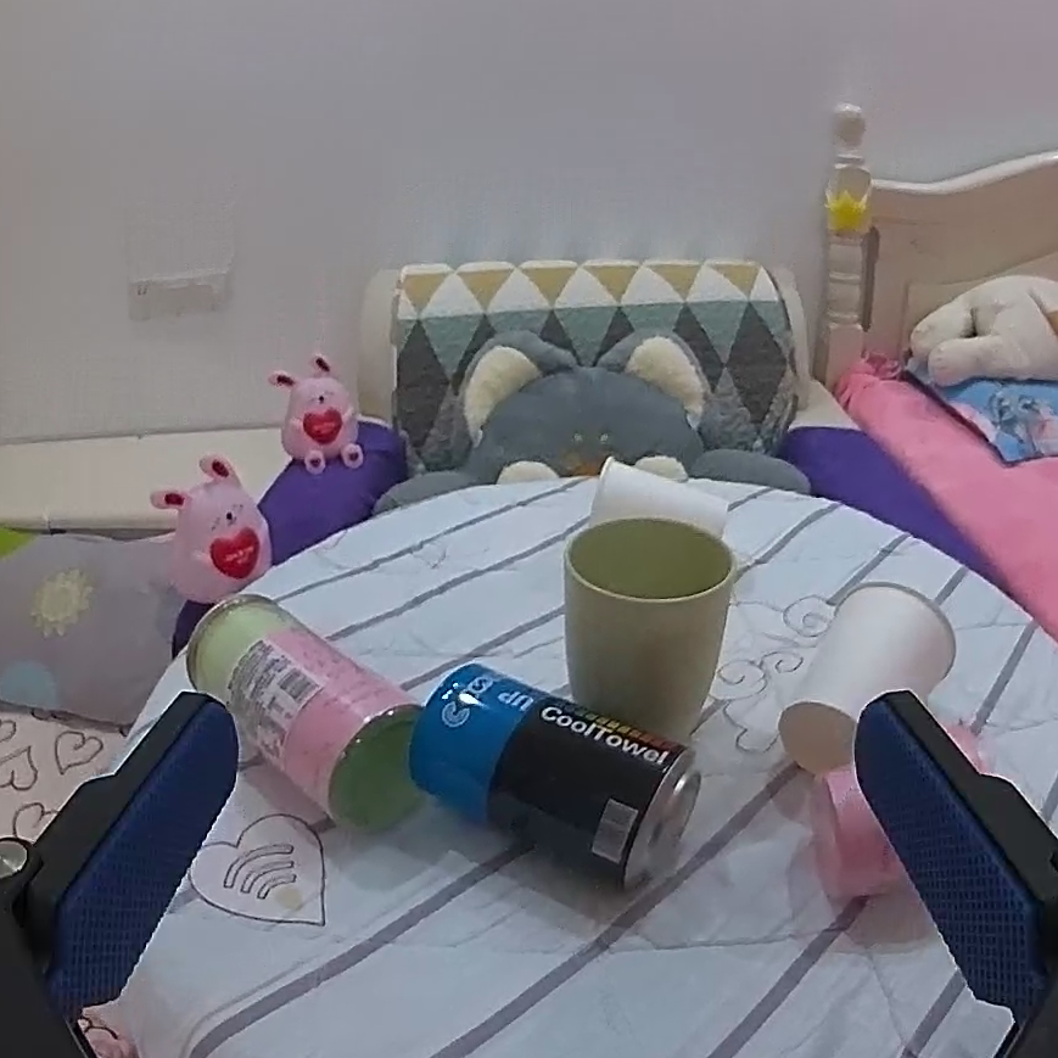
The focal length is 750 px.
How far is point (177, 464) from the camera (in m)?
1.338
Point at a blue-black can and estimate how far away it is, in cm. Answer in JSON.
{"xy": [594, 788], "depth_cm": 26.7}
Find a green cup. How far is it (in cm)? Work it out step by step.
Pixel: (649, 656)
Edges: (566, 609), (722, 640)
Size in pixels = sqrt((722 - 566)^2 + (640 - 609)^2) = 159 px
Physical size ≈ 7.1 cm
Distance = focal length * physical size / size in pixels = 750 * 7.1 / 159 = 33.5 cm
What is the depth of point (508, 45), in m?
1.148
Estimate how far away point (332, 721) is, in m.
0.293
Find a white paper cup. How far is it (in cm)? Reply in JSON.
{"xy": [885, 639], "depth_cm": 32.8}
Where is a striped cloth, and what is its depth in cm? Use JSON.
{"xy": [452, 1046], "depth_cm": 20.9}
